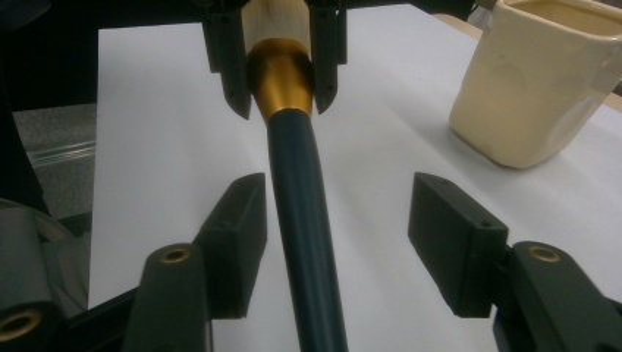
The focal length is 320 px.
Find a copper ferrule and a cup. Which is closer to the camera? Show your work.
Copper ferrule: at (279, 62), depth ~ 12.1 cm
Cup: at (543, 77), depth ~ 20.4 cm
Comparison: 12.1 < 20.4
Answer: copper ferrule
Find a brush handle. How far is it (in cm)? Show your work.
Location: (294, 157)
Opposite edges: (282, 235), (329, 228)
Apparent size = sqrt((329 - 282)**2 + (235 - 228)**2) = 48 px
Real size ~ 1.4 cm
Depth = focal length * real size / apparent size = 320 * 1.4 / 48 = 9.3 cm
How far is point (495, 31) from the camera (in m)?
0.22
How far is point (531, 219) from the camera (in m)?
0.22
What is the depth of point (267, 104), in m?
0.11
